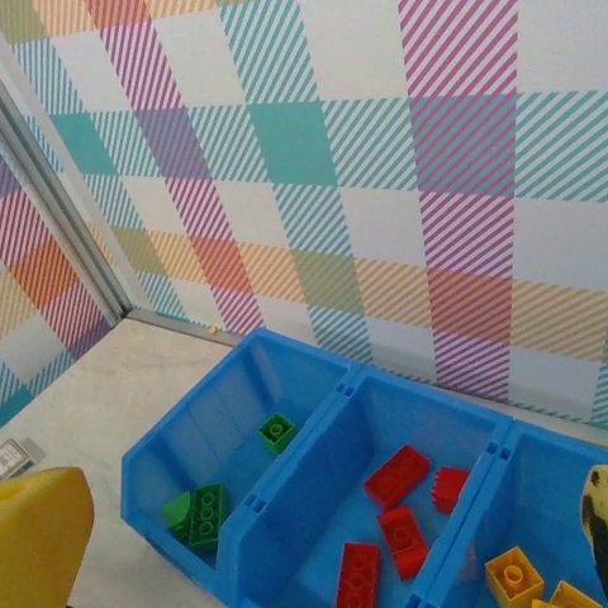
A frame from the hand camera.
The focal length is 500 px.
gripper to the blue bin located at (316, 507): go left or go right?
left

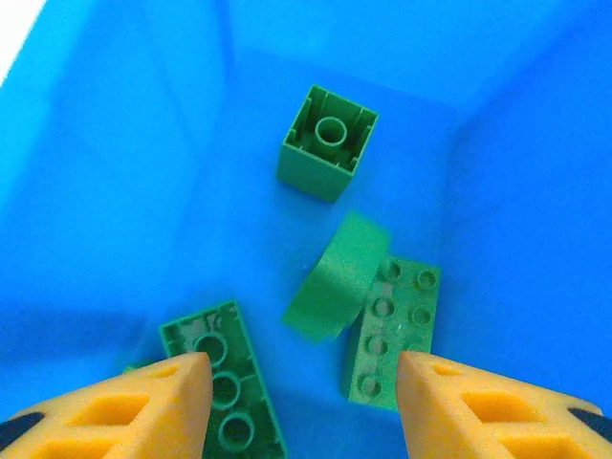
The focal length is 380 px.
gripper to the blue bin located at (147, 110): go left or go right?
left

